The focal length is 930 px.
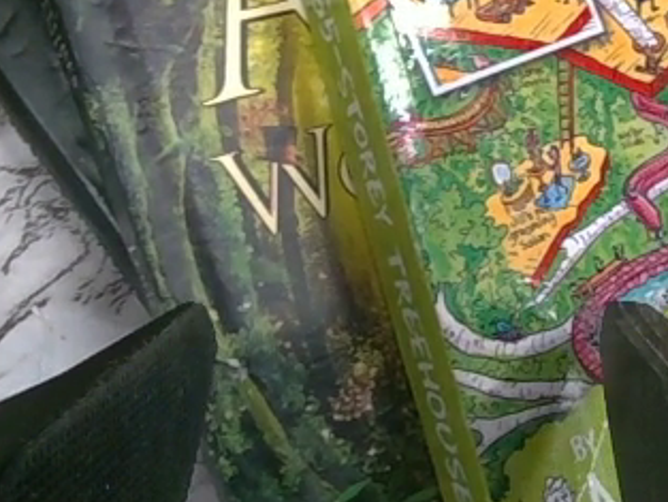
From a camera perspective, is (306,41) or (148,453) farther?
(306,41)

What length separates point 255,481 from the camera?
161mm

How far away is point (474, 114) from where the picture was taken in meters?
0.15

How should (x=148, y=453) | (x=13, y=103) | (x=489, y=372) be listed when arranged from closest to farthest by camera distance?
(x=148, y=453) < (x=489, y=372) < (x=13, y=103)

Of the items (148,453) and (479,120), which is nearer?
(148,453)

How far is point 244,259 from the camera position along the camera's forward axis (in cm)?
16.4

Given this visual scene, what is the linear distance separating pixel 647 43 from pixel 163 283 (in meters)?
0.10

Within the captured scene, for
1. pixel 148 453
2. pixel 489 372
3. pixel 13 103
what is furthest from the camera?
pixel 13 103

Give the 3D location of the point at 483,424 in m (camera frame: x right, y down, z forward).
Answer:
(0.025, 0.028, 0.150)

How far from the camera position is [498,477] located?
15.0 cm

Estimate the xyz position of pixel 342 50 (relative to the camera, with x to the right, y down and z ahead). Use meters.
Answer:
(0.002, -0.034, 0.158)

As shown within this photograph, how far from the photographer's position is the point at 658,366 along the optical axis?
0.11m

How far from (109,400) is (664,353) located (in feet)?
0.22

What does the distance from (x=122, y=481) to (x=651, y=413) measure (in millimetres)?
64

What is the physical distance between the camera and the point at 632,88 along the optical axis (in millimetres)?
165

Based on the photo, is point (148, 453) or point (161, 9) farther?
point (161, 9)

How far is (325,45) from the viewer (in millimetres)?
164

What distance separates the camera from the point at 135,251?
163 mm

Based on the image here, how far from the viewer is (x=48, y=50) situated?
0.559ft

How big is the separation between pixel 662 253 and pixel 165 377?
91mm

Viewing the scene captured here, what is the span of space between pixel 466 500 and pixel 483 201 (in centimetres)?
5.1

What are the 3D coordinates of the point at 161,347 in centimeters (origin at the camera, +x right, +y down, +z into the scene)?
(-2.2, 1.3, 12.6)

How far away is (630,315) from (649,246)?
0.120 ft
